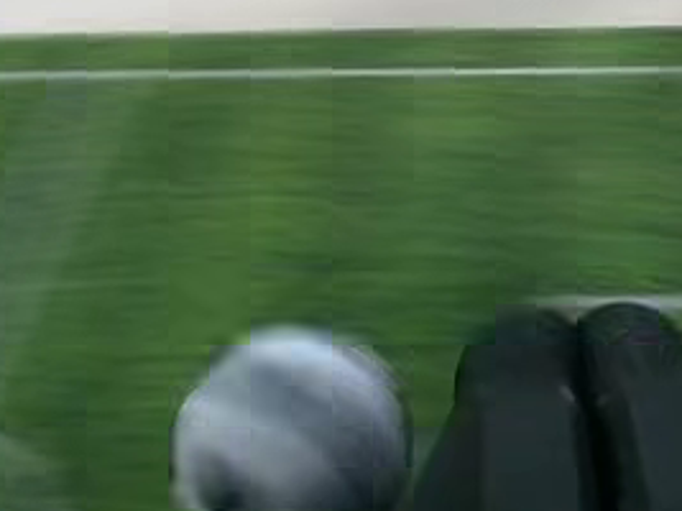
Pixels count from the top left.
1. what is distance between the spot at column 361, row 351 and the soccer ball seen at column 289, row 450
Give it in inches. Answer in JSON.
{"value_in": 1.2}
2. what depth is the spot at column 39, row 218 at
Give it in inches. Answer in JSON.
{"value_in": 5.8}
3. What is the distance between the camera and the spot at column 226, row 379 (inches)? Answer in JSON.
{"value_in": 3.9}
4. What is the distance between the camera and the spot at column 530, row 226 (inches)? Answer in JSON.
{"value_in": 5.2}
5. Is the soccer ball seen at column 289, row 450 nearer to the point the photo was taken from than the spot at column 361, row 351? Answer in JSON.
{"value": true}
